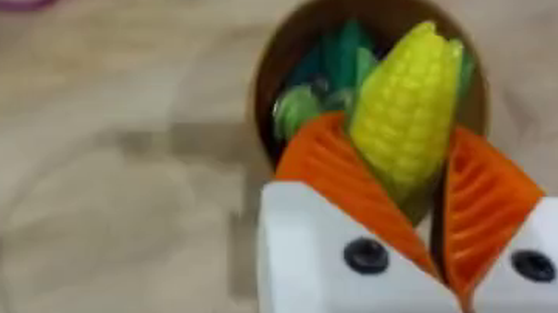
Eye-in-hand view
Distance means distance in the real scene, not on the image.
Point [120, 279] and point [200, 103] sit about 14.0 cm from each other.
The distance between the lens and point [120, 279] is 39.1 cm.
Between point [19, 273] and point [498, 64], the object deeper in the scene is point [498, 64].
